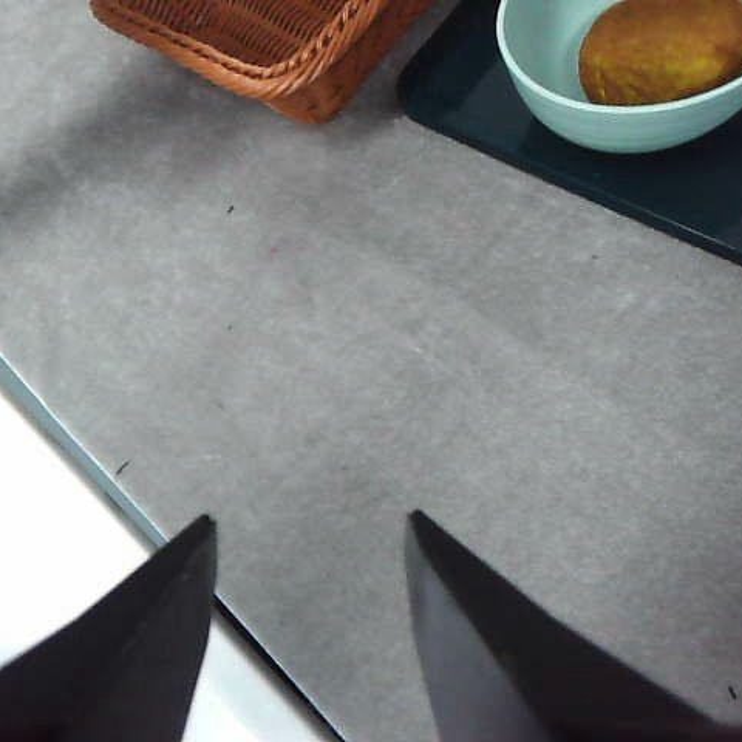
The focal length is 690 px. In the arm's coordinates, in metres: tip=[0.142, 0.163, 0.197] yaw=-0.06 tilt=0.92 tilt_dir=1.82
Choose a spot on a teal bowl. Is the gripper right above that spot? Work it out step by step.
Teal bowl: at (540, 34)
Going straight down, the gripper lands at: (476, 647)
Error right in the picture ≈ 0.066 m
Error up in the picture ≈ 0.263 m
Picture right, in the arm's axes = (cos(yaw), sin(yaw)) = (cos(-0.06), sin(-0.06)) = (0.998, -0.060)
Picture up, in the arm's axes = (-sin(yaw), cos(yaw)) = (0.060, 0.998)
Move = error right · picture right + error up · picture up = 0.066 · (0.998, -0.060) + 0.263 · (0.060, 0.998) = (0.082, 0.259) m
Target = tip + move = (0.142, 0.163) + (0.082, 0.259) = (0.224, 0.422) m
Length of the move = √(0.082² + 0.259²) = 0.272 m
Lined up (within 0.02 m)? 0.272 ≥ 0.02, so no
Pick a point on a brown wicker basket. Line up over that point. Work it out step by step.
Brown wicker basket: at (317, 62)
Going straight down, the gripper lands at: (476, 647)
Error right in the picture ≈ -0.037 m
Error up in the picture ≈ 0.259 m
Picture right, in the arm's axes = (cos(yaw), sin(yaw)) = (cos(-0.06), sin(-0.06)) = (0.998, -0.060)
Picture up, in the arm's axes = (-sin(yaw), cos(yaw)) = (0.060, 0.998)
Move = error right · picture right + error up · picture up = -0.037 · (0.998, -0.060) + 0.259 · (0.060, 0.998) = (-0.021, 0.261) m
Target = tip + move = (0.142, 0.163) + (-0.021, 0.261) = (0.121, 0.424) m
Length of the move = √((-0.021)² + 0.261²) = 0.262 m
Already lined up (within 0.02 m)? 0.262 ≥ 0.02, so no
